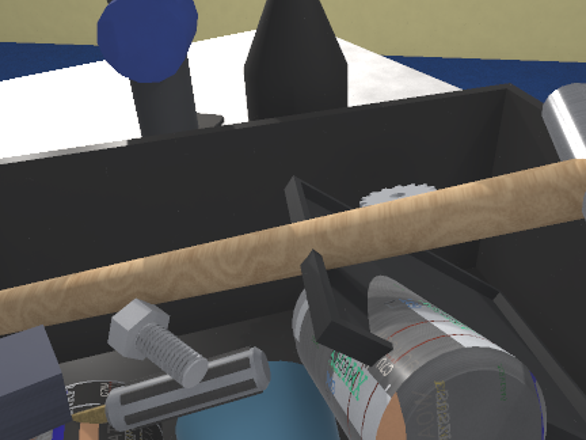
Q: closer one? the screwdriver at pixel <174, 397> / pixel <491, 257>
A. the screwdriver at pixel <174, 397>
B. pixel <491, 257>
A: A
Q: Please report the distance between the lens and the jar at pixel <432, 409>.
A. 187 millimeters
B. 94 millimeters
C. 47 millimeters
A: A
Q: Find the distance between the bolt at pixel <155, 342> and the camera.
A. 468 millimeters
B. 265 millimeters
A: B
Q: Please tell me the depth of the hammer at pixel <414, 224> as seen from the camera.
A. 235 millimeters
B. 465 millimeters
A: A
Q: Out of pixel <349, 246> and pixel <133, 188>, which one is the farther away?
A. pixel <349, 246>
B. pixel <133, 188>
A: B
Q: How far does pixel <231, 107> lie from the point of view of this shot?
A. 1676 millimeters
B. 802 millimeters
A: B
Q: Guess how far pixel <4, 348> is from the lens.
A. 269 millimeters
B. 589 millimeters
A: A
